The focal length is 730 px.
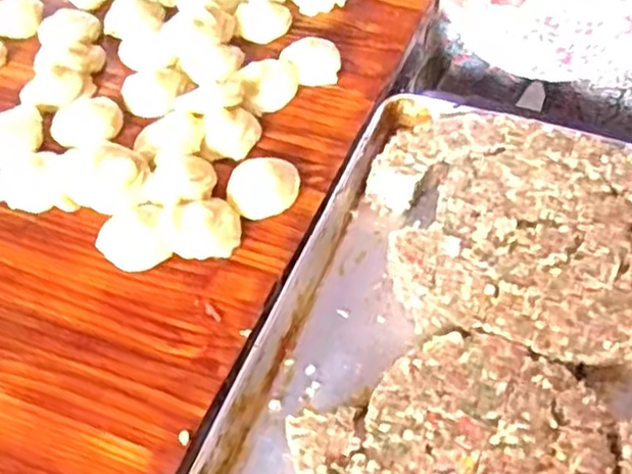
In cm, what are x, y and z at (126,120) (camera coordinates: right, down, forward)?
(-23.6, -14.5, 90.9)

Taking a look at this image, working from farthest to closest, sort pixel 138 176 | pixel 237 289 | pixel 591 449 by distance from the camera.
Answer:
pixel 138 176 > pixel 237 289 > pixel 591 449

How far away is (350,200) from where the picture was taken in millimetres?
851

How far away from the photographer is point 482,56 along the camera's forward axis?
1.05 m

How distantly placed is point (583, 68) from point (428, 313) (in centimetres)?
44.1

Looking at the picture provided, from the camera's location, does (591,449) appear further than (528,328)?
No

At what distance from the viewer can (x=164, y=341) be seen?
2.302 ft

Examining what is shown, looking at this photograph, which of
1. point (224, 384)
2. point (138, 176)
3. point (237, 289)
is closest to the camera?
point (224, 384)

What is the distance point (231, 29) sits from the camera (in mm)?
1011

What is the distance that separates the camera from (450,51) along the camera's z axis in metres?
1.08

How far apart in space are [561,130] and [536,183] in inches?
3.61

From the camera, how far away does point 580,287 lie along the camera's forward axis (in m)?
0.71

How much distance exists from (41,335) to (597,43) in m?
0.73

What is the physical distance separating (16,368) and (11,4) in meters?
0.60

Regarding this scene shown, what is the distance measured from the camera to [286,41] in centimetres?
103.1

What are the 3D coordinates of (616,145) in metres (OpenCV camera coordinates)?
(0.345, -0.105, 0.831)

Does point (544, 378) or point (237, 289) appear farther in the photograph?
point (237, 289)

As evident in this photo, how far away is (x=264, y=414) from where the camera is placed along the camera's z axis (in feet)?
2.27

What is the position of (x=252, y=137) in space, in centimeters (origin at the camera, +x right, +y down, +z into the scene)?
(-7.6, -12.0, 88.0)

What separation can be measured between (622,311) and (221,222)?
1.343 ft

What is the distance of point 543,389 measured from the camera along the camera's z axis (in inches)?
25.32

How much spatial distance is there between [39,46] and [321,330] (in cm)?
58.8

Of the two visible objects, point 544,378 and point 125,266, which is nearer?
point 544,378
